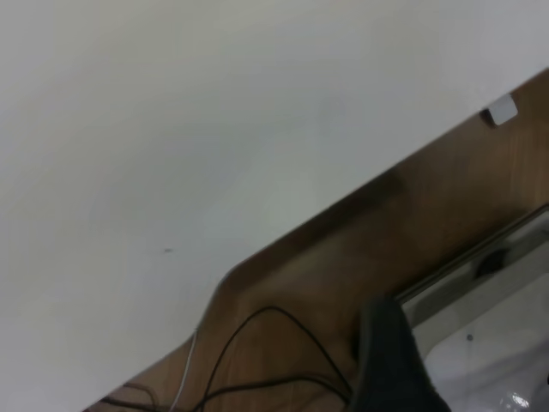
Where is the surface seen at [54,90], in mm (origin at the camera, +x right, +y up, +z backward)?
(-160, 86, -376)

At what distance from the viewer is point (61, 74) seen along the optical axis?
0.38 m

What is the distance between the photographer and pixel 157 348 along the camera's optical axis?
345 millimetres

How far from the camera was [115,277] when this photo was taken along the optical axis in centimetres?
35.3

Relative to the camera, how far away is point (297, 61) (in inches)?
15.02

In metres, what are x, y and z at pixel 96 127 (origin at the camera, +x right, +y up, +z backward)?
(-0.129, 0.060, -0.371)

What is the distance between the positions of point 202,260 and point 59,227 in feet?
0.32

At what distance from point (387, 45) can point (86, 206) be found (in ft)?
0.80

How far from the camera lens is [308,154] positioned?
14.54 inches

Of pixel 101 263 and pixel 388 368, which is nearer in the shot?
pixel 388 368

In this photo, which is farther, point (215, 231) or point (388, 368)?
point (215, 231)

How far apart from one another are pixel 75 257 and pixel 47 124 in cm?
9.7

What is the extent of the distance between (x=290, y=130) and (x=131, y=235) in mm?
131

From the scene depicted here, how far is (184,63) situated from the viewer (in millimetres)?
380

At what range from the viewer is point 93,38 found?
1.254ft

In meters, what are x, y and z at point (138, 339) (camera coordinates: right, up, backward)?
(-0.093, -0.083, -0.345)

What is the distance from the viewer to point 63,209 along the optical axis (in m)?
0.36

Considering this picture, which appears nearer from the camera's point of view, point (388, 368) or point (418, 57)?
point (388, 368)

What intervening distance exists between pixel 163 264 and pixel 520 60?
29.4 cm

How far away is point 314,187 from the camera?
1.199 feet

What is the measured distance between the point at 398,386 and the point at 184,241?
0.28 meters
